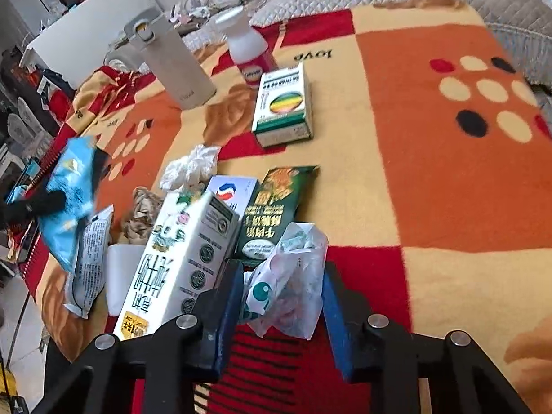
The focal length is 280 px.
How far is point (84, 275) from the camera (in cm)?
25.3
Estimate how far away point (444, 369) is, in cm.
5.6
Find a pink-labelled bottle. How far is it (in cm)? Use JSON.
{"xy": [246, 51], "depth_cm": 30.8}
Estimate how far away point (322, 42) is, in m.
0.364
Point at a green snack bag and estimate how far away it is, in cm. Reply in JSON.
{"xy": [273, 211], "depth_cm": 18.8}
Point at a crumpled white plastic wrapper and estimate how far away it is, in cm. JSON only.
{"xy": [289, 280], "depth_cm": 10.4}
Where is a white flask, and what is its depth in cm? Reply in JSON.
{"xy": [174, 68], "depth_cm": 34.3}
